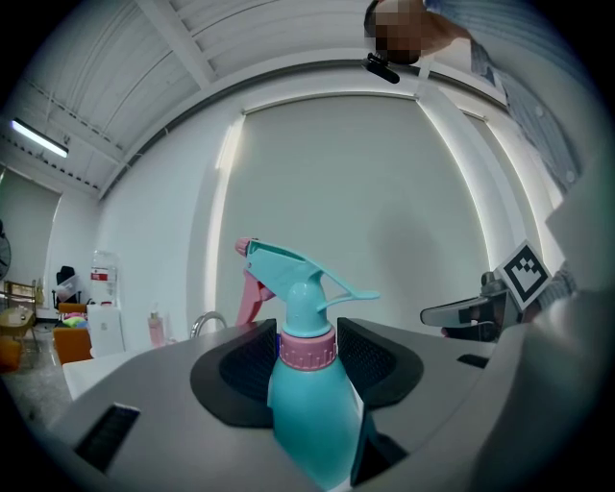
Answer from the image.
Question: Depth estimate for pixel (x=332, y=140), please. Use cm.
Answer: Pixel (x=332, y=140) sits about 76.4 centimetres away.

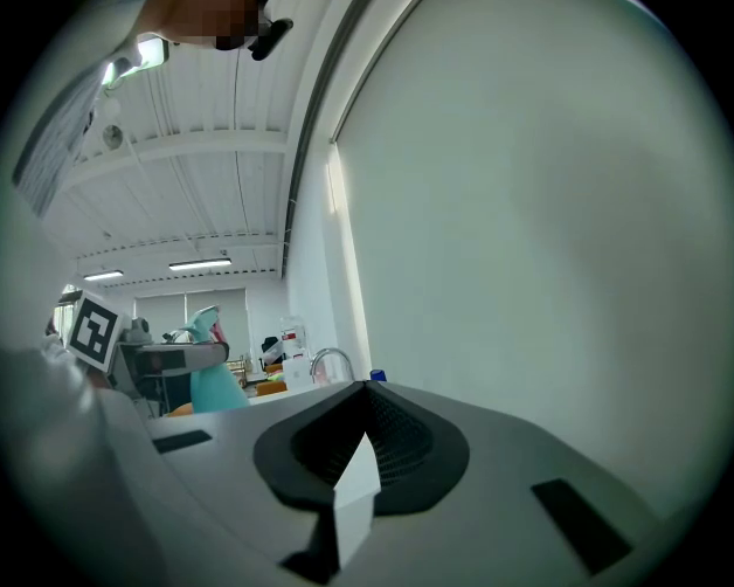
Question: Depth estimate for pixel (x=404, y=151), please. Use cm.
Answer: Pixel (x=404, y=151) sits about 56.7 centimetres away.

